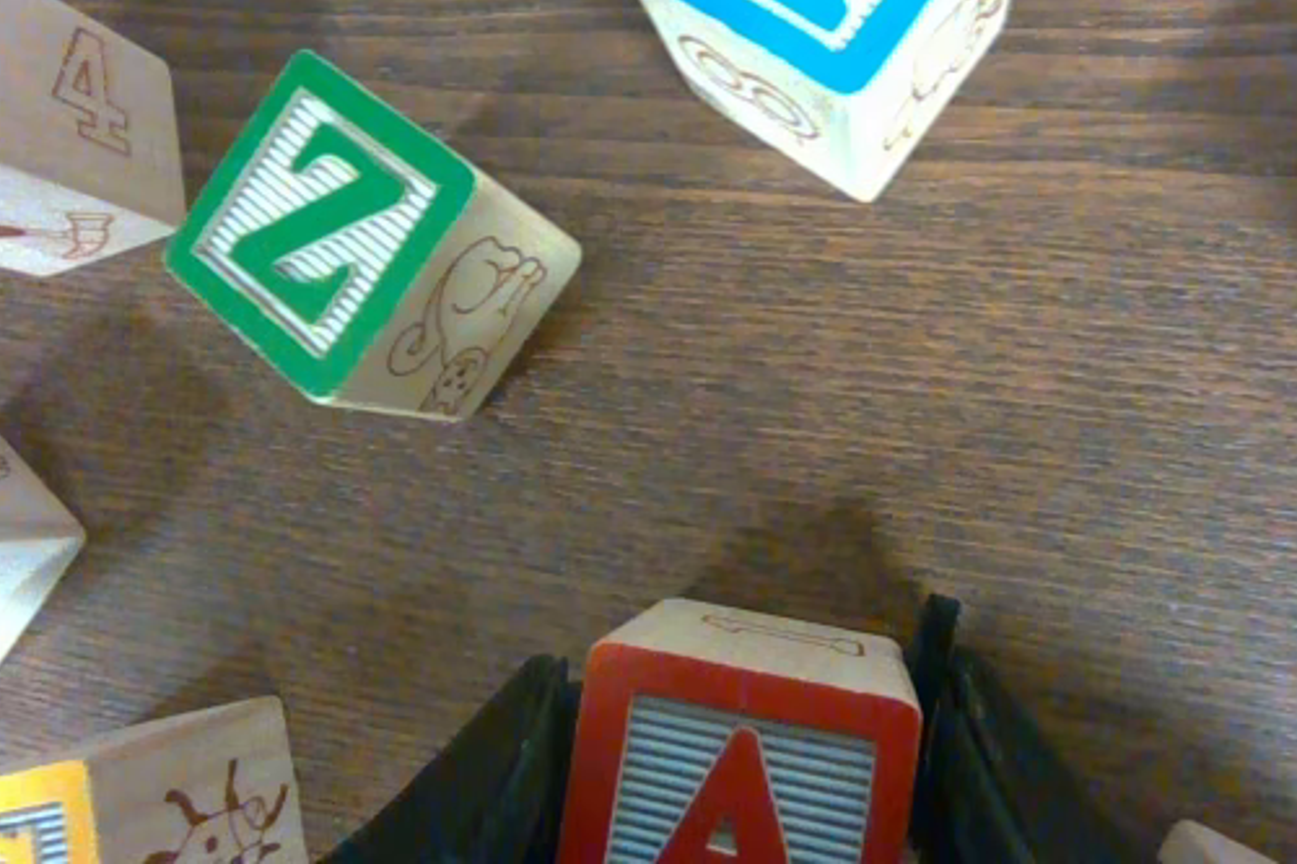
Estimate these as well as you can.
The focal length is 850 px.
Query: Horizontally, relative to the red-faced wooden cube at pixel [745, 761], is the yellow-faced wooden cube at pixel [6, 110] left or right in the picture?
Result: left
Query: Across the image, toward the green-faced wooden cube at pixel [333, 224], which way does the red-faced wooden cube at pixel [745, 761] need to go? Left or right?
Result: left
Query: Does the green-faced wooden cube at pixel [333, 224] measure narrower than 30 mm? Yes or no?
Result: No
Query: So to get the red-faced wooden cube at pixel [745, 761] to the yellow-faced wooden cube at pixel [6, 110], are we moving it closer to the camera or farther from the camera?
Result: farther
Query: Assuming the red-faced wooden cube at pixel [745, 761] stays put, should the yellow-faced wooden cube at pixel [6, 110] be carried down or up in the picture to reach it?
Result: down
